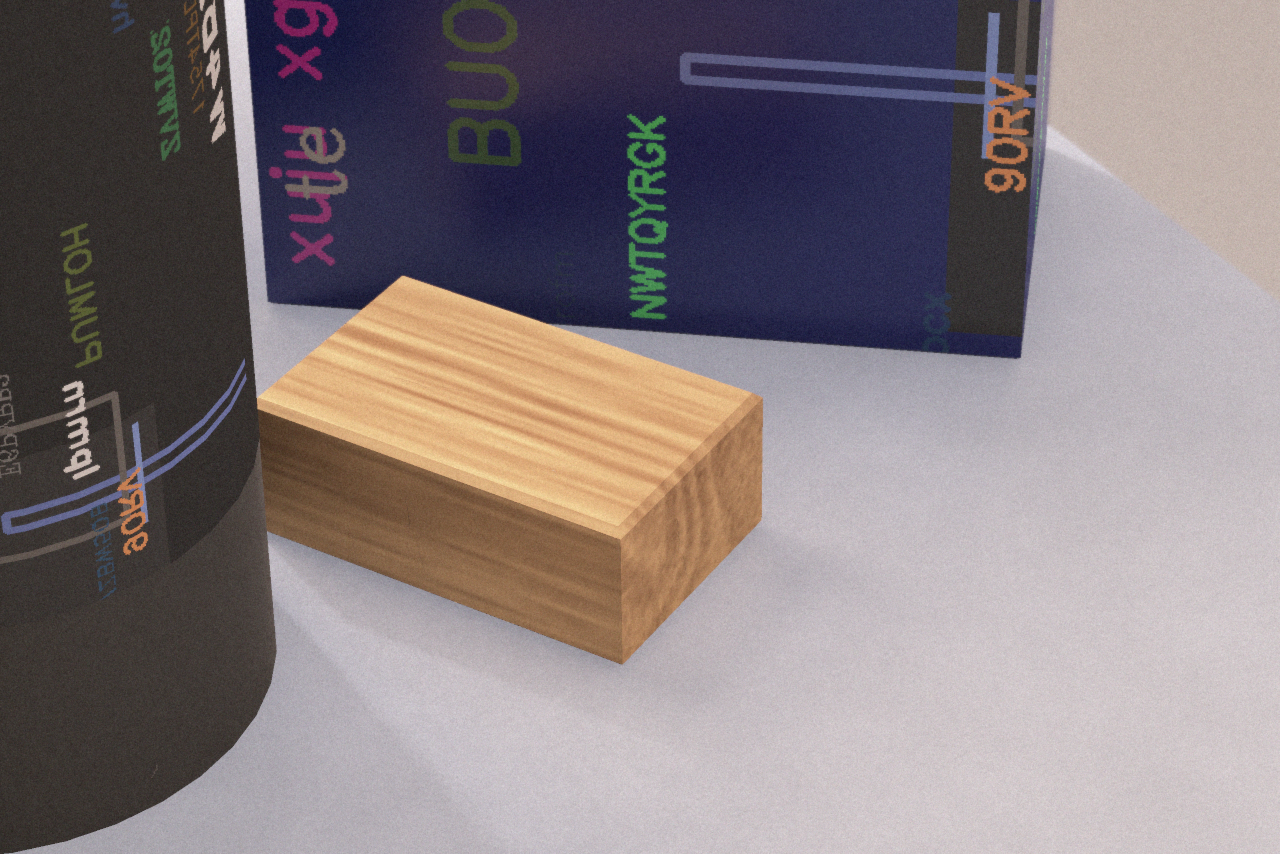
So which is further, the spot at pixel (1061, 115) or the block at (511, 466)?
spot at pixel (1061, 115)

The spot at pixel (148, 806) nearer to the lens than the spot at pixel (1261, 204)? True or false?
True

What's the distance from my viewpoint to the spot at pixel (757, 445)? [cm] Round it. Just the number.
60

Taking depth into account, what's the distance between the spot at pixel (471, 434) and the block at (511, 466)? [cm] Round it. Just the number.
1

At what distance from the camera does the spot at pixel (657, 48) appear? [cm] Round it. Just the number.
62

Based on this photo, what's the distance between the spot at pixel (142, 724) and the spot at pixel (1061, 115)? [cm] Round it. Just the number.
198

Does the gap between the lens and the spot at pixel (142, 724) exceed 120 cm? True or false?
False

